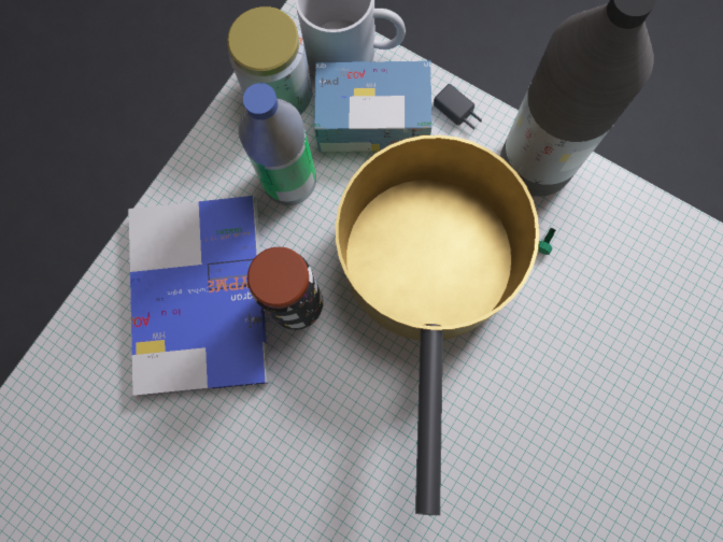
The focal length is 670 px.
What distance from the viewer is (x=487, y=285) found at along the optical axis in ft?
2.496

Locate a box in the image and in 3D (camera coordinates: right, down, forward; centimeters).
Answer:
[371, 104], at (1.1, -18.6, 74.9)

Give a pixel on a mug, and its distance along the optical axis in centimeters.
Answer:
(348, 39), 73.9 centimeters

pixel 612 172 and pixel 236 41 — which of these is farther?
pixel 612 172

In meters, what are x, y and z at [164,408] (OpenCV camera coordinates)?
(-0.222, 0.154, 0.744)

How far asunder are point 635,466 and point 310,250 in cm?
42.4

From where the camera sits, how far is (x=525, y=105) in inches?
25.82

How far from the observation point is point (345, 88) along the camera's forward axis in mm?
755

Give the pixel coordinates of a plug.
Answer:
(455, 105)

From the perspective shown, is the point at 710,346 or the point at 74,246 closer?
the point at 710,346

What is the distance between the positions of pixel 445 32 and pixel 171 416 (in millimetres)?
1274

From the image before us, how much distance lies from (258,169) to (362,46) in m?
0.201

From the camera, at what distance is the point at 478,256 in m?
0.769

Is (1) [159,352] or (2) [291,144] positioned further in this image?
(1) [159,352]

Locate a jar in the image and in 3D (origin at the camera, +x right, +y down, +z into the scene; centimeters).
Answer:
(270, 55), at (-9.6, -22.6, 69.9)

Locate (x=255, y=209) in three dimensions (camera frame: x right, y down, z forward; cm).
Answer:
(-12.4, -7.2, 77.9)

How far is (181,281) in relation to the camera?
29.68 inches

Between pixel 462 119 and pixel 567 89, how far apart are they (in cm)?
24.0

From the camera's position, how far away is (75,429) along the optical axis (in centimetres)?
74.1

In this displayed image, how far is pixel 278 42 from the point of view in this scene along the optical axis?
2.303 feet

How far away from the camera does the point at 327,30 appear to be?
0.722 metres
